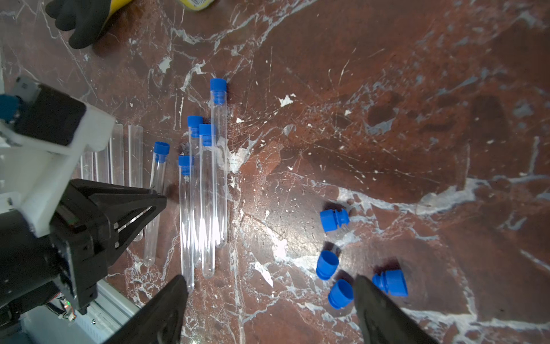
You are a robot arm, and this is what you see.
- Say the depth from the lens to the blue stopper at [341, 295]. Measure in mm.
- It's 152 mm away.
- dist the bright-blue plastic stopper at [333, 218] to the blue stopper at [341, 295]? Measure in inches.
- The distance is about 2.3 in.
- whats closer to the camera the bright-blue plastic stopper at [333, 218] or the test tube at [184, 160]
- The bright-blue plastic stopper is closer to the camera.
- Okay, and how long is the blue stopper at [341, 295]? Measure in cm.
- 2.2 cm.
